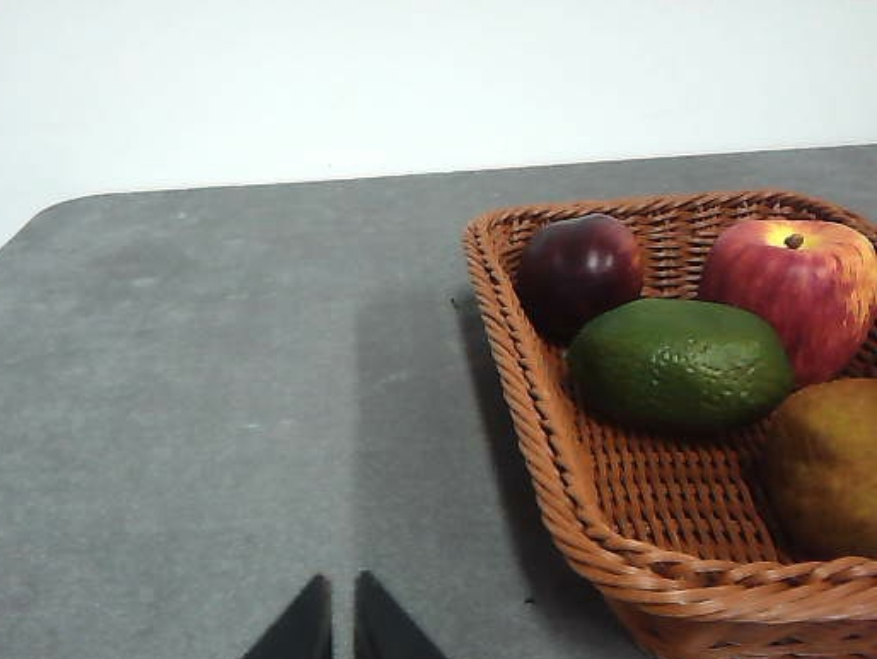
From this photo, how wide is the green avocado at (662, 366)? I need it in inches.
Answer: 2.1 inches
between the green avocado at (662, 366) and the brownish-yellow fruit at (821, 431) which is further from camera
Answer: the green avocado
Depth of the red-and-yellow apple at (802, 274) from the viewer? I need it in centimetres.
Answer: 31.5 centimetres
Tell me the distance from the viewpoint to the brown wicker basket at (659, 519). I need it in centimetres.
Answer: 28.4 centimetres
